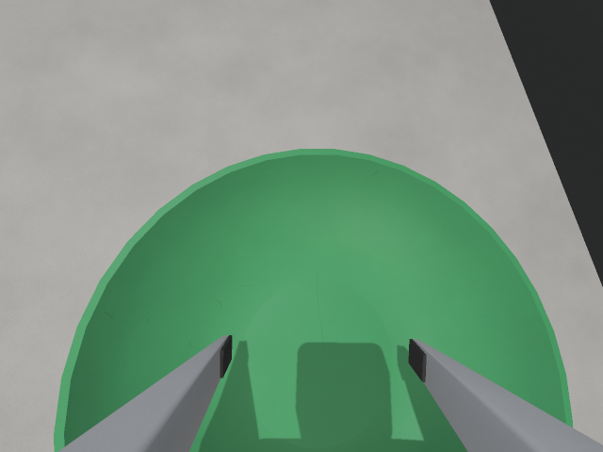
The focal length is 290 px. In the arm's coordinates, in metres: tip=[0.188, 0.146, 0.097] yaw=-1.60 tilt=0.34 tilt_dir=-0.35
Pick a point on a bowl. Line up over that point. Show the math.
Bowl: at (313, 309)
Going straight down, the gripper lands at: (311, 342)
Error right in the image: about 0.002 m
Error up in the image: about 0.017 m
Image right, in the arm's axes = (cos(yaw), sin(yaw)) = (cos(-1.60), sin(-1.60)) = (-0.029, -1.000)
Image up, in the arm's axes = (-sin(yaw), cos(yaw)) = (1.000, -0.029)
Move = error right * image right + error up * image up = 0.002 * (-0.029, -1.000) + 0.017 * (1.000, -0.029) = (0.017, -0.002) m
Goal = tip + move = (0.188, 0.146) + (0.017, -0.002) = (0.205, 0.144) m
Length of the move = sqrt(0.017^2 + (-0.002)^2) = 0.017 m
Lined up to begin with (within 0.02 m)? 0.017 < 0.02, so yes
